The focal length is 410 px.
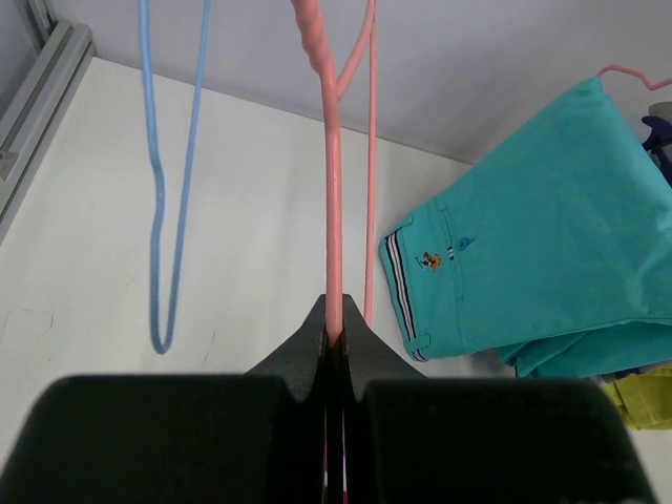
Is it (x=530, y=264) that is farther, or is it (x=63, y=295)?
(x=63, y=295)

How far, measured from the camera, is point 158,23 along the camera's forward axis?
555mm

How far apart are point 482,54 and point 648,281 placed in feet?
1.282

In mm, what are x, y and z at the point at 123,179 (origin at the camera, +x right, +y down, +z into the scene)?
(-280, -98, 527)

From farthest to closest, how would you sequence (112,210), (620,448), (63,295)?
(112,210), (63,295), (620,448)

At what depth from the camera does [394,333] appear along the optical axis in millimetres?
534

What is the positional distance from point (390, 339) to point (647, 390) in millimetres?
328

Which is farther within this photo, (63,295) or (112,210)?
(112,210)

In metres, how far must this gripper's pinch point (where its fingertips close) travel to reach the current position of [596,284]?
0.277

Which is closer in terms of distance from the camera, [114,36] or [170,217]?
[170,217]

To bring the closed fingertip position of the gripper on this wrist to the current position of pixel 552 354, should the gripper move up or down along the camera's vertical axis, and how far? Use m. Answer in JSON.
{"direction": "down", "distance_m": 0.079}

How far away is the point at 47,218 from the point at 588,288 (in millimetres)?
571

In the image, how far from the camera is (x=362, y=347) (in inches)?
3.76

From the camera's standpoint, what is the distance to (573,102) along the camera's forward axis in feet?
1.331

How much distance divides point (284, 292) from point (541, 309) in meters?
0.293

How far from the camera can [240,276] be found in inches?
20.14

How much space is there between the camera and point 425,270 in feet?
1.709

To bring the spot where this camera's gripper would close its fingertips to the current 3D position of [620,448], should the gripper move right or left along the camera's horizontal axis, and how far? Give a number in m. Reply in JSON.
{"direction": "right", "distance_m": 0.023}

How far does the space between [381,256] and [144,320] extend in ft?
1.013

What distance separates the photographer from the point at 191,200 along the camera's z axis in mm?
540

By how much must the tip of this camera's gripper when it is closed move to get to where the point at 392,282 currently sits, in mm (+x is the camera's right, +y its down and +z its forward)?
(72, 20, 403)

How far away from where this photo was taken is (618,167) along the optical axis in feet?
1.131

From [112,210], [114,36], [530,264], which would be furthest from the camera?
[114,36]

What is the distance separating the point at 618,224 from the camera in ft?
1.081

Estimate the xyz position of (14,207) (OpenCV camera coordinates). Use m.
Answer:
(-0.374, -0.055, 0.467)

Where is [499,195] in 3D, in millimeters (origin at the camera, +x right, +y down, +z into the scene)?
(180, -67, 462)

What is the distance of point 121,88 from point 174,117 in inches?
3.43
